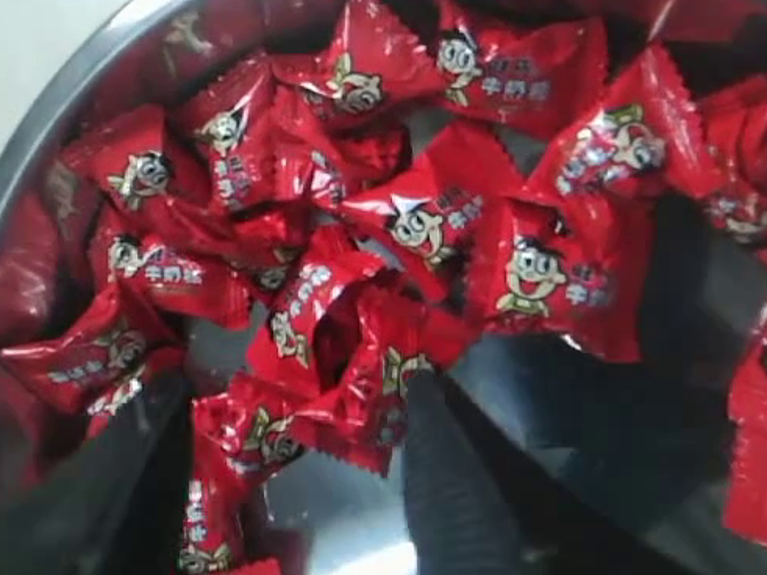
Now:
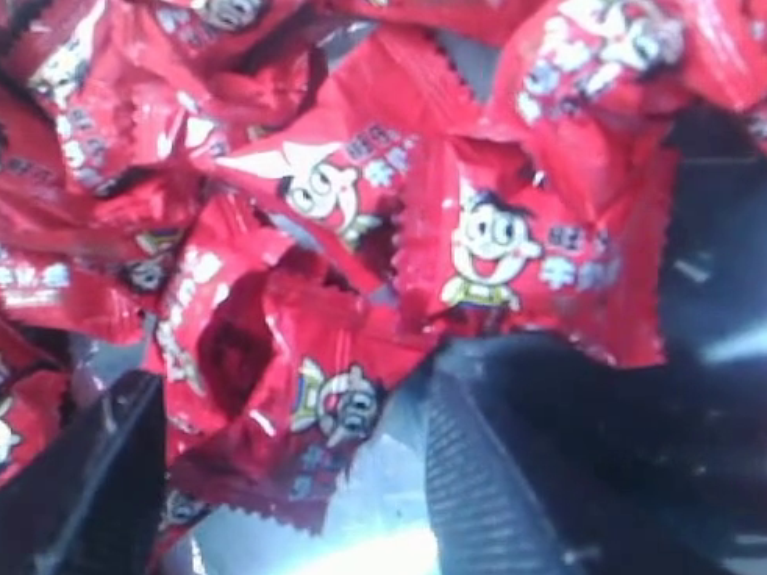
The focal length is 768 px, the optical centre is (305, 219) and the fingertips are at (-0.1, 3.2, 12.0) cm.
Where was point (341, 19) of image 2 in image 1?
[428, 111]
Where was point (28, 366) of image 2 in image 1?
[158, 342]
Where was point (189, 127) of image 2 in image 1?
[315, 176]
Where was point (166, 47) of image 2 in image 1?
[311, 122]
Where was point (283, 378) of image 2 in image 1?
[373, 359]
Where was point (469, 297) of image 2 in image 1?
[516, 307]
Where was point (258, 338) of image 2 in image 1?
[349, 330]
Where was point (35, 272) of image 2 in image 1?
[179, 271]
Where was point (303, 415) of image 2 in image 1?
[389, 385]
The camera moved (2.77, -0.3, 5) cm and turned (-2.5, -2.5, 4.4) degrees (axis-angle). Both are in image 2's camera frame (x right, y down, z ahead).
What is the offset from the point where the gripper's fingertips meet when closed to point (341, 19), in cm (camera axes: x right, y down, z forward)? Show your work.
Same point in image 1: (428, 111)
Lens distortion: small
Corrected for the turn = (428, 111) rotated by (2.5, 2.5, -4.4) degrees = (454, 65)
Disparity in x = 454 - 341 = 113 px
Pixels from centre = 454 - 305 = 149 px
Depth = (focal length × move right - pixels from centre × move ahead) / disparity = (768 × 2.77 - 149 × 5) / 113 = (2127.36 - 745) / 113 = 1382.36 / 113 = 12.2 cm
Right of the camera = (x - centre x) × depth / focal length = (341 - 305) × 12.2 / 768 = 0.6 cm
Down from the camera = (y - centre y) × depth / focal length = (19 - 219) × 12.2 / 768 = -3.2 cm
From the fingertips = (right, down, depth) - fingertips = (0.6, -3.2, 12.2) - (-0.1, 3.2, 12.0) = (0.7, -6.4, 0.2) cm
Between the fingers? no
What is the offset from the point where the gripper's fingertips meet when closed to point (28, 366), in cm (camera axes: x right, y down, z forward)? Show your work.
Same point in image 1: (158, 342)
Lens distortion: small
Corrected for the turn = (158, 342) rotated by (2.5, 2.5, -4.4) degrees = (202, 317)
Disparity in x = 202 - 28 = 174 px
Pixels from centre = 202 - 305 = -103 px
Depth = (focal length × move right - pixels from centre × move ahead) / disparity = (768 × 2.77 - (-103) × 5) / 174 = (2127.36 - (-515)) / 174 = 2642.36 / 174 = 15.2 cm
Right of the camera = (x - centre x) × depth / focal length = (28 - 305) × 15.2 / 768 = -5.5 cm
Down from the camera = (y - centre y) × depth / focal length = (366 - 219) × 15.2 / 768 = 2.9 cm
From the fingertips = (right, down, depth) - fingertips = (-5.5, 2.9, 15.2) - (-0.1, 3.2, 12.0) = (-5.4, -0.3, 3.2) cm
Between the fingers? no
